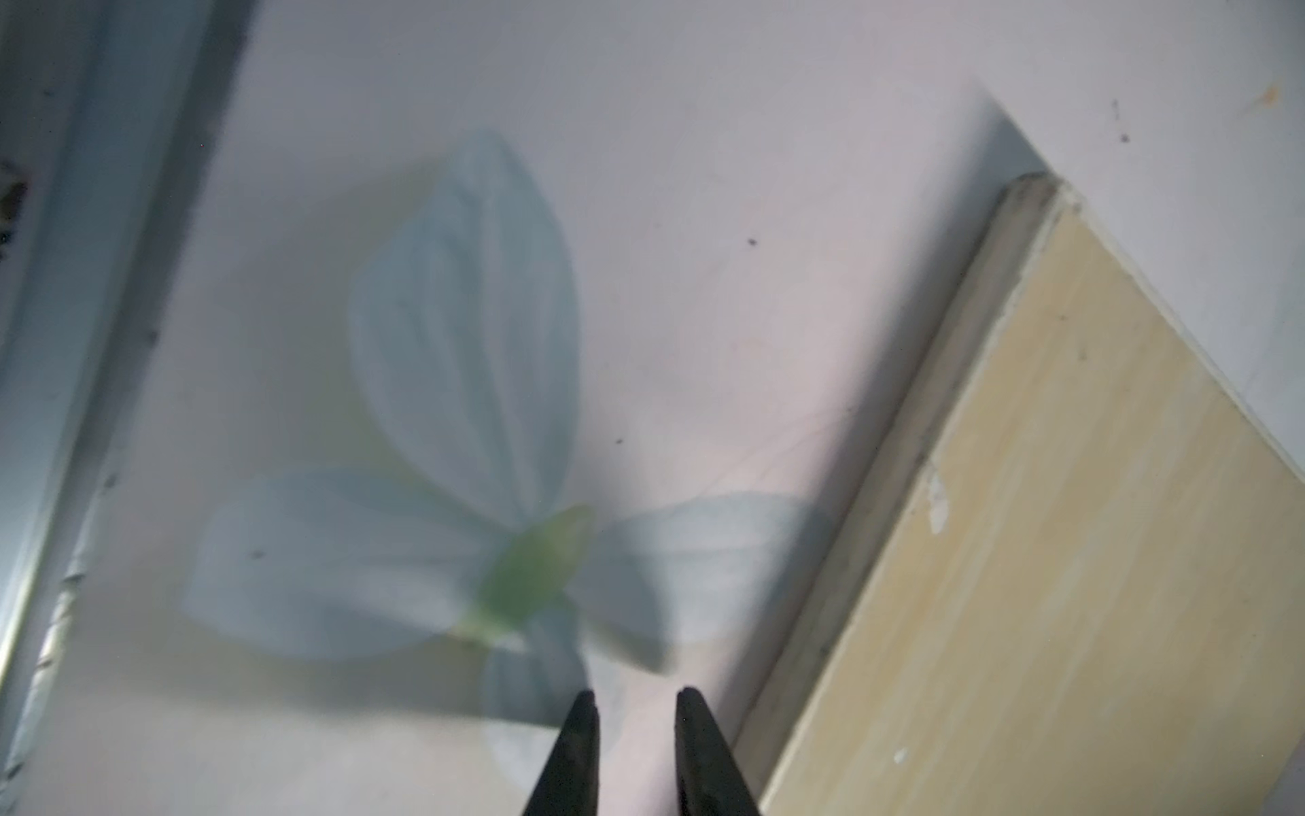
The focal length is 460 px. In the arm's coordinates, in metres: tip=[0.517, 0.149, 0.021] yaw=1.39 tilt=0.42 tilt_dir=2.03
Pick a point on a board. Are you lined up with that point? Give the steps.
Board: at (1044, 647)
Going straight down, the gripper lands at: (629, 677)
Gap right in the image ≈ 0.128 m
Gap up in the image ≈ -0.017 m, ignoring height (the point only appears above the landing spot because of the viewpoint)
Image right, in the arm's axes = (cos(yaw), sin(yaw)) = (cos(1.39), sin(1.39)) = (0.180, 0.984)
Image up, in the arm's axes = (-sin(yaw), cos(yaw)) = (-0.984, 0.180)
Move = gap right * image right + gap up * image up = 0.128 * (0.180, 0.984) + (-0.017) * (-0.984, 0.180) = (0.040, 0.123) m
New position = tip + move = (0.517, 0.149) + (0.040, 0.123) = (0.557, 0.272) m
Length of the move = sqrt(0.040^2 + 0.123^2) = 0.129 m
Lined up (within 0.02 m)? 0.129 >= 0.02, so no
